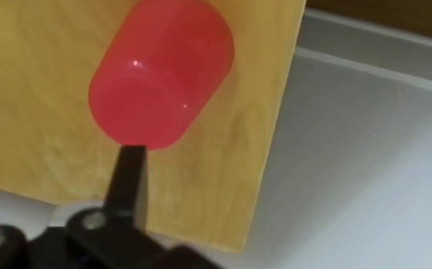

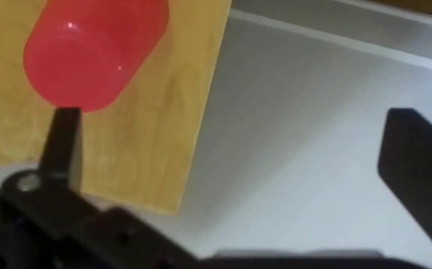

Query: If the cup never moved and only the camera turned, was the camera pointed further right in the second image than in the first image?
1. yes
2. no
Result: 1.
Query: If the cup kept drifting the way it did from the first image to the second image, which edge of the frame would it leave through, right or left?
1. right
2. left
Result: 2.
